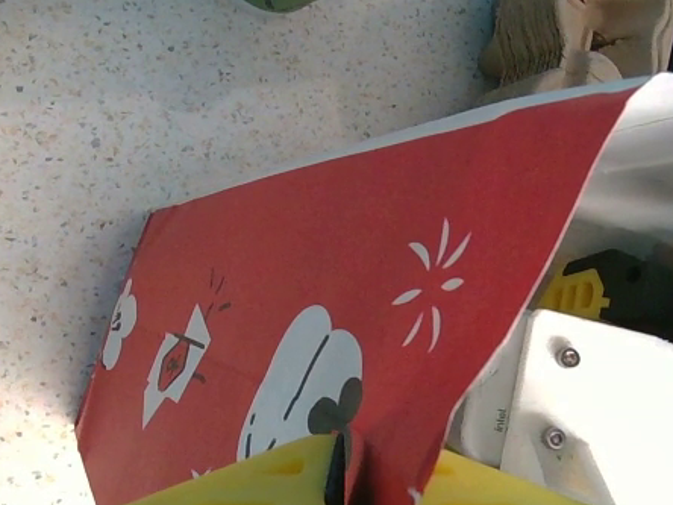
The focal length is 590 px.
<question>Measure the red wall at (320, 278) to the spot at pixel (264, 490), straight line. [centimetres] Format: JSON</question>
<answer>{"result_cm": 5.0}</answer>
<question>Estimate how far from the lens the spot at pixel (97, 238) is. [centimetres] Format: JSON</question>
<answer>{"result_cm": 28.4}</answer>
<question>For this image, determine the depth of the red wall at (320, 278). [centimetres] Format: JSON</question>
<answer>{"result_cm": 11.4}</answer>
